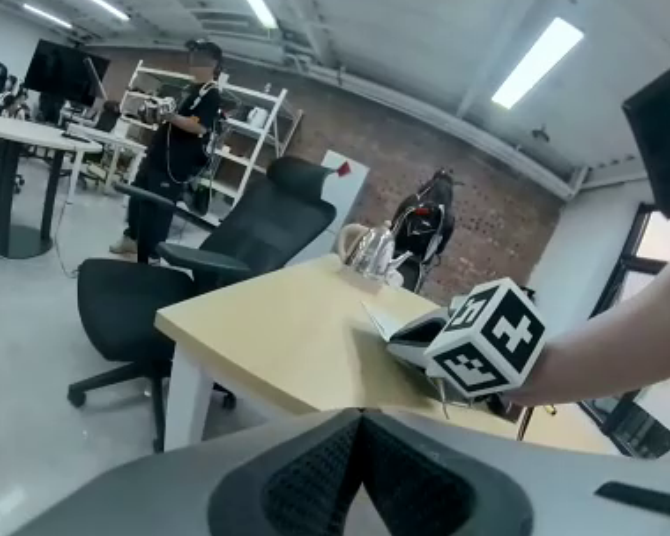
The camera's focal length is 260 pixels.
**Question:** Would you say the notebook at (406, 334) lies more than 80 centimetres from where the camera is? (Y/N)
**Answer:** N

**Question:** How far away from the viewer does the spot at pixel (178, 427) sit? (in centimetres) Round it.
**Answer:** That's 36 centimetres.

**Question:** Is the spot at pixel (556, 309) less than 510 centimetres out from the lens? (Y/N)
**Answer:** Y

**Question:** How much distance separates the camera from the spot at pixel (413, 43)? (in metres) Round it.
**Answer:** 2.28 metres or so.

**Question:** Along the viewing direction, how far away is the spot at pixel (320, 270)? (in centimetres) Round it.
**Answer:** Its depth is about 85 centimetres.

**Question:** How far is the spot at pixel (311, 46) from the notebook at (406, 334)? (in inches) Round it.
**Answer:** 160 inches

